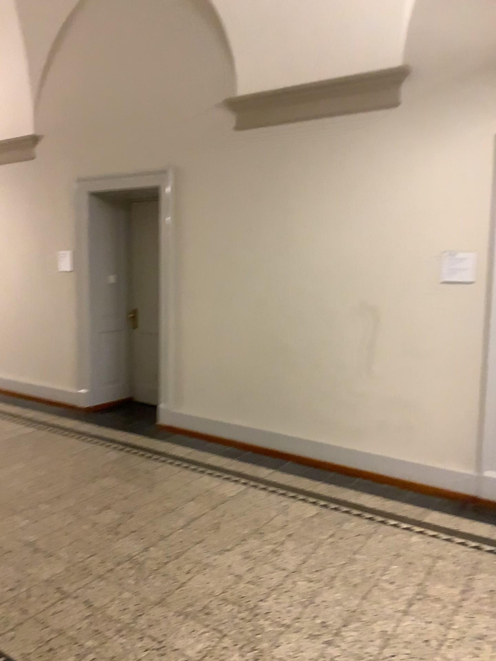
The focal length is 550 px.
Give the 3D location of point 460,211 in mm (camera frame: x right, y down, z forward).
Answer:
(1453, -762, 3740)

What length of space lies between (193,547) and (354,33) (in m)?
3.69

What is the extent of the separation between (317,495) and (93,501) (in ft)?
4.97

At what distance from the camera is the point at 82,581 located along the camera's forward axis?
2.73 meters

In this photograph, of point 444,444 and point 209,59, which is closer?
point 444,444

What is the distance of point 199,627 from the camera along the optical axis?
7.89 ft

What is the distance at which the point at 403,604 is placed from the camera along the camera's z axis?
2.59 metres

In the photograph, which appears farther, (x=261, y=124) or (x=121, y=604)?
(x=261, y=124)

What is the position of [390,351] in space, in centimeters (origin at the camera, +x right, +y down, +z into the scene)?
(107, 21, 410)

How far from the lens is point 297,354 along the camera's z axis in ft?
14.9

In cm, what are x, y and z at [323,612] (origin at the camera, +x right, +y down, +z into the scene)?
(35, 133, 253)

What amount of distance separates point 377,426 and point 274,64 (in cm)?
301

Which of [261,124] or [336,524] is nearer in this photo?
[336,524]

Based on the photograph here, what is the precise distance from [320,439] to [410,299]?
54.0 inches

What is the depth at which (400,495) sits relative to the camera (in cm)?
379

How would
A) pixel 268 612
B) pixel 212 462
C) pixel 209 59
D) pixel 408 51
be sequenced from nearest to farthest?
1. pixel 268 612
2. pixel 408 51
3. pixel 212 462
4. pixel 209 59

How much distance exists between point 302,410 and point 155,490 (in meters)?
1.41

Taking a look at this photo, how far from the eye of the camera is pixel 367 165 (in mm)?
4105

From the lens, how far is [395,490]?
388cm

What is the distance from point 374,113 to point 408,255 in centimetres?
108

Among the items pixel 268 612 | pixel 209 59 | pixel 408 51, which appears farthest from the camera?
pixel 209 59

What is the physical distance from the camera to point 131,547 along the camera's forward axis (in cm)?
306

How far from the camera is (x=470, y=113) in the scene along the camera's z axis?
144 inches
